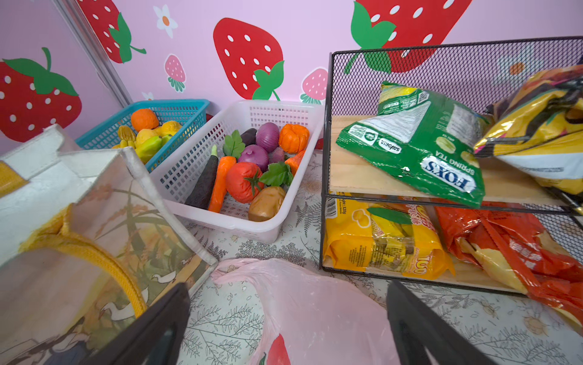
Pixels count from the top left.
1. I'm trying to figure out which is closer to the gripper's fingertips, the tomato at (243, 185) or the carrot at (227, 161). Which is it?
The tomato
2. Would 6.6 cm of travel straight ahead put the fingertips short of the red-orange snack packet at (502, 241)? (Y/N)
Y
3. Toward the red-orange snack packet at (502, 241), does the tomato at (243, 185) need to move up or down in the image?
Down
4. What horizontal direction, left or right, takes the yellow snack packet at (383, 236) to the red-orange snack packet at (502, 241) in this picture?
Right
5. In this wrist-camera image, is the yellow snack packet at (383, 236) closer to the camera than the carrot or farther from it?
Closer
